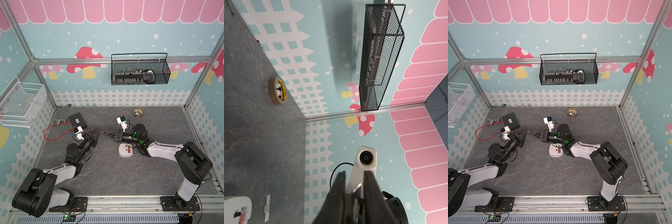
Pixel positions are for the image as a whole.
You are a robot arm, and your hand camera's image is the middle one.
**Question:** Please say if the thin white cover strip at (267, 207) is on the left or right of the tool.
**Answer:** Left.

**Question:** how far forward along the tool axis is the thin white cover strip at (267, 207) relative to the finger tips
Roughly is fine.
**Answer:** 13cm from the fingertips.

